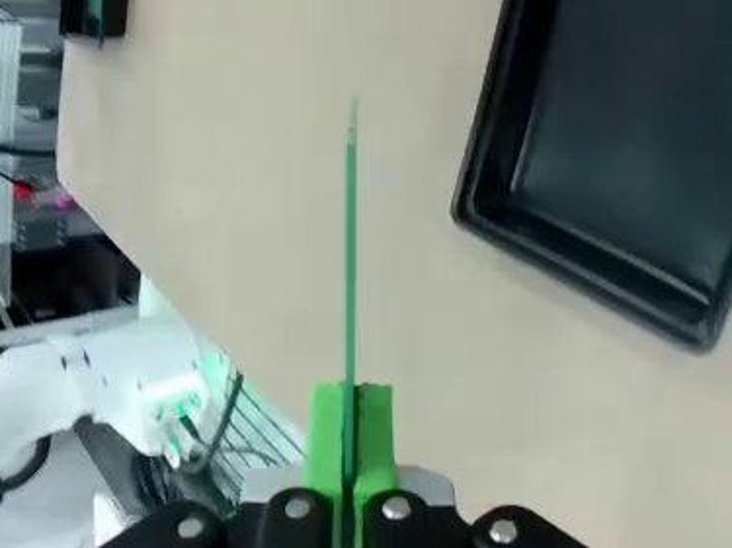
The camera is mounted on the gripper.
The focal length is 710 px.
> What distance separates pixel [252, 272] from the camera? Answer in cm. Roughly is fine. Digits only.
52
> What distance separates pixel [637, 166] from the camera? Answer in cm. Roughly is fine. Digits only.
29
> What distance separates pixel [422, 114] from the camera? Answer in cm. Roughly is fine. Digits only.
38
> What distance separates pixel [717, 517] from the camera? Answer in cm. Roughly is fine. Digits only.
28
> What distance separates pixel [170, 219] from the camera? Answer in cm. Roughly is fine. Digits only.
60
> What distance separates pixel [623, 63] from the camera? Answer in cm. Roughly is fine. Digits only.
28
